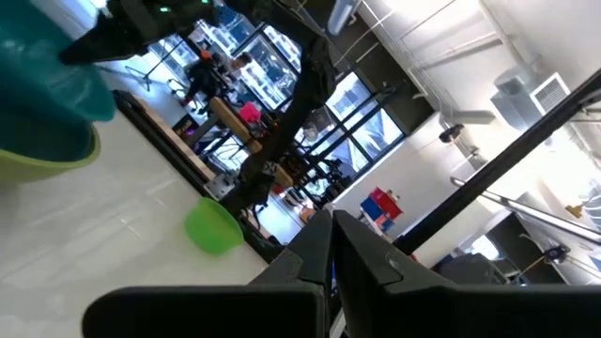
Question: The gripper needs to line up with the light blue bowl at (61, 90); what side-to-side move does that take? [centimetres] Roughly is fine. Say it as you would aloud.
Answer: twenty-nine centimetres left

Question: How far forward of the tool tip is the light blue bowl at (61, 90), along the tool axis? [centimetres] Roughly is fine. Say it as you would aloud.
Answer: twenty-six centimetres

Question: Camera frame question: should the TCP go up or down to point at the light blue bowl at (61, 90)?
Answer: up

